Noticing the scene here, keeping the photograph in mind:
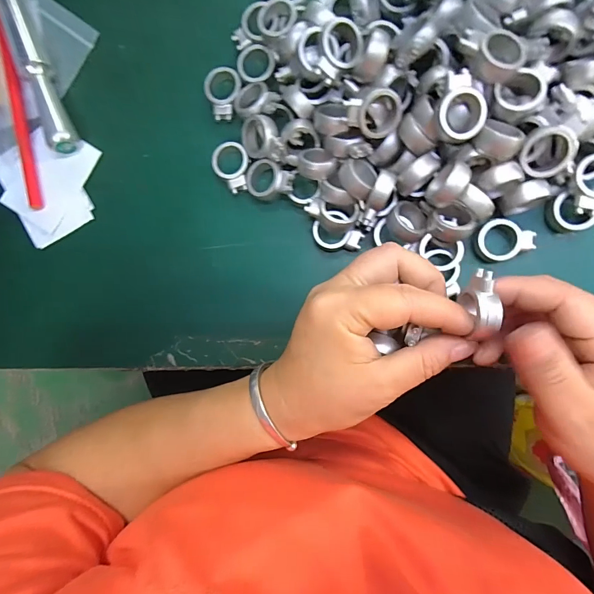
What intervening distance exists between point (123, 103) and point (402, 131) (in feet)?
0.676

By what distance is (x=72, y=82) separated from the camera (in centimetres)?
27.6

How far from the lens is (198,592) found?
5.08 inches

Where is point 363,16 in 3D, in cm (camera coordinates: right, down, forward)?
(4.1, -17.1, 22.7)

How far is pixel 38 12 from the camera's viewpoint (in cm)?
27.6

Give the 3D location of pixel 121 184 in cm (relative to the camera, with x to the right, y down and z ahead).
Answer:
(-13.6, -8.6, 27.6)

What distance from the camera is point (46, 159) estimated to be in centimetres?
27.2

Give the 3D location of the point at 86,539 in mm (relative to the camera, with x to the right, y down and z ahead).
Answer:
(-107, 124, 173)

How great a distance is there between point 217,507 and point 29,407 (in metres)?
1.369

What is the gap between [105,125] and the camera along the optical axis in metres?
0.274

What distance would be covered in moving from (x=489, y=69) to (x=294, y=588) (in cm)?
27.2

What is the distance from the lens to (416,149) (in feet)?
0.721

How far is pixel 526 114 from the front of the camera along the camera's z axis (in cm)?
21.0

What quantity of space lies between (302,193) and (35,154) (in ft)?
0.680

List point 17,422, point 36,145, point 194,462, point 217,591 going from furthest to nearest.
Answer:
1. point 17,422
2. point 36,145
3. point 194,462
4. point 217,591

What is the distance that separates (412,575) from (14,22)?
435 millimetres

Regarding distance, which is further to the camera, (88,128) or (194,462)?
(88,128)

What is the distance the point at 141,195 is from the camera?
0.908ft

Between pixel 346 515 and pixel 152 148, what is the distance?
28.0cm

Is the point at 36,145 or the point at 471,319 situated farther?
the point at 36,145

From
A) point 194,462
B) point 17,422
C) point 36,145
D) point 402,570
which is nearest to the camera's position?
point 402,570

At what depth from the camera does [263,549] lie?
15.5cm

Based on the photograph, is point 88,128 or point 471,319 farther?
point 88,128
